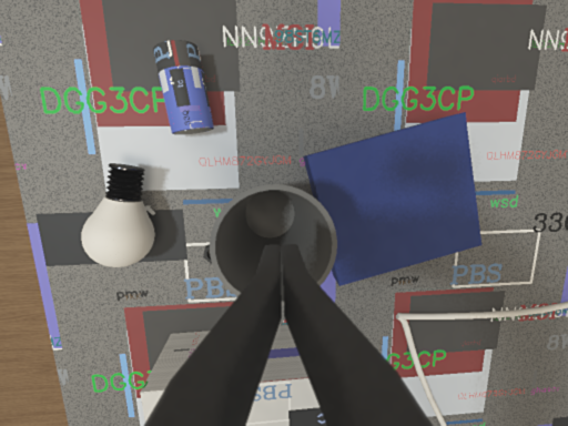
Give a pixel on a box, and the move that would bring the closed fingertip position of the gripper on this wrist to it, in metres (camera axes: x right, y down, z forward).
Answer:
[398, 198], offset (0.100, -0.036, 0.117)

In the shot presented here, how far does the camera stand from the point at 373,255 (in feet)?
0.803

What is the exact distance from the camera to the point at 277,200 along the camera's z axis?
0.821ft

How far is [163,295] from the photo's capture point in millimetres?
264

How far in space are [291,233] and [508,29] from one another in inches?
10.26

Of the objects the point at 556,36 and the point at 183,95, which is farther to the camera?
the point at 556,36

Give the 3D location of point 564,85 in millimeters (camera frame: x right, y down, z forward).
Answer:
(258, -117, 254)

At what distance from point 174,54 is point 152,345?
26.1cm

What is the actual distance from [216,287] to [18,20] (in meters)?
0.267

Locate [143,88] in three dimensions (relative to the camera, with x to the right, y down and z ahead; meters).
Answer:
(-0.116, -0.103, 0.228)

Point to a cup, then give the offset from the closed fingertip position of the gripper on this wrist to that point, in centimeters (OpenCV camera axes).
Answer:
[271, 227], offset (-1.1, -0.9, 13.5)

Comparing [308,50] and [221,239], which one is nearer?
[221,239]

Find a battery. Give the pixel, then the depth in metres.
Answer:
[183, 87], 0.200 metres

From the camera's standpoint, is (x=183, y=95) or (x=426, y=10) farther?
(x=426, y=10)

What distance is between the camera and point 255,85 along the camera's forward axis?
0.768ft

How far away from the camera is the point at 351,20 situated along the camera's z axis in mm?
230

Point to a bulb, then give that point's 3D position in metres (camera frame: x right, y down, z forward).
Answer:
(120, 221), at (-0.122, 0.006, 0.205)

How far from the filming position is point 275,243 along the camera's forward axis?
24.3 centimetres

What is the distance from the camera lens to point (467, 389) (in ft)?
1.023

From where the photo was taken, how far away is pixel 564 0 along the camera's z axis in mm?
239

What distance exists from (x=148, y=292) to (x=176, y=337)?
0.052m
